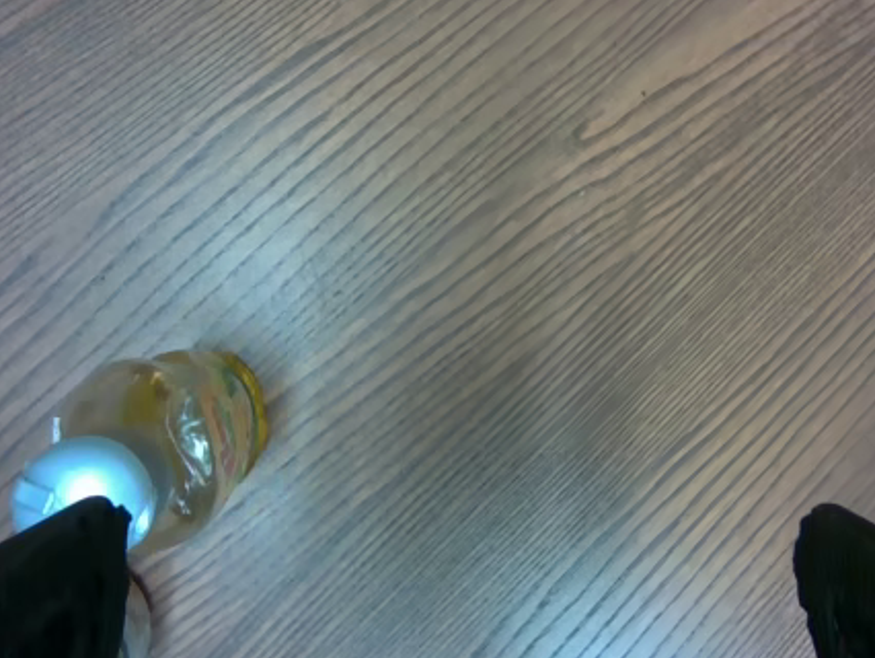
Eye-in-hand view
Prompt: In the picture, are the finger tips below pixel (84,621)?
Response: No.

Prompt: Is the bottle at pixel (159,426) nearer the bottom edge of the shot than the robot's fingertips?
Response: No.

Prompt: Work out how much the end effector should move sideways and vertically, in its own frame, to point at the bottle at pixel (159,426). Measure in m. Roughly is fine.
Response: Shift 0.09 meters left and 0.04 meters down.

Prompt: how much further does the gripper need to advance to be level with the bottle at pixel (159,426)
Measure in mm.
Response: 83 millimeters more.

